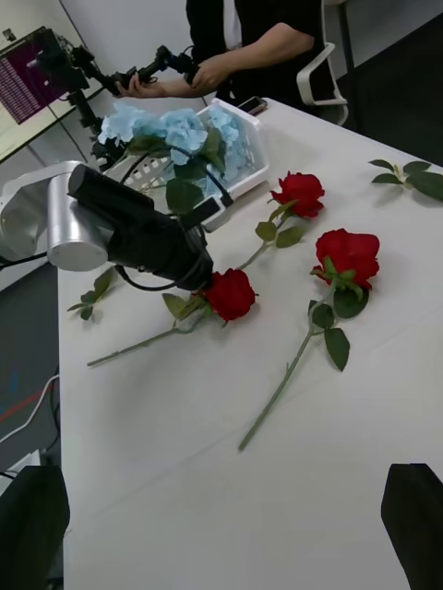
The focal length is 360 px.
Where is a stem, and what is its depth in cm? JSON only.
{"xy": [331, 289], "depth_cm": 47.6}
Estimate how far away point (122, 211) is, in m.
0.41
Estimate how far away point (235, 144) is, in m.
0.74
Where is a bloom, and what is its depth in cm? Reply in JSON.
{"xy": [343, 251], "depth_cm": 46.0}
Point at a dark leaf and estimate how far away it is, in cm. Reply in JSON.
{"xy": [337, 345], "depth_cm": 44.0}
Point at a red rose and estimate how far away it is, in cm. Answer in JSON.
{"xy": [306, 191], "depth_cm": 59.4}
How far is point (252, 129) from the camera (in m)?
0.70
